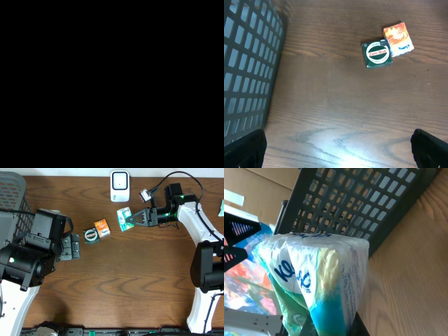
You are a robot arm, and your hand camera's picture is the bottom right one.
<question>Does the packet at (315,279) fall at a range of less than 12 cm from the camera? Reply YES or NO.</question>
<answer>YES</answer>
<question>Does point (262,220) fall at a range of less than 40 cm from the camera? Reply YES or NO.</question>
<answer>NO</answer>
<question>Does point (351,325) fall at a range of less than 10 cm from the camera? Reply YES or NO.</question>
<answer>YES</answer>
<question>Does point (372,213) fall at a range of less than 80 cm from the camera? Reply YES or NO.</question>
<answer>YES</answer>
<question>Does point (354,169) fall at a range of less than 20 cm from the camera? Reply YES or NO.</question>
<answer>NO</answer>
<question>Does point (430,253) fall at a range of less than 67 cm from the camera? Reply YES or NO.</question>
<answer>YES</answer>
